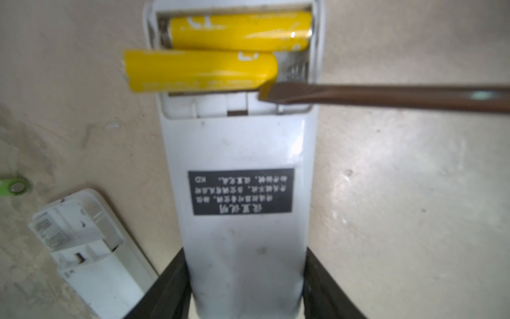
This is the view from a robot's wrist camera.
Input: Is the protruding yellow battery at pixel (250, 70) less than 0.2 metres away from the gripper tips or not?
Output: yes
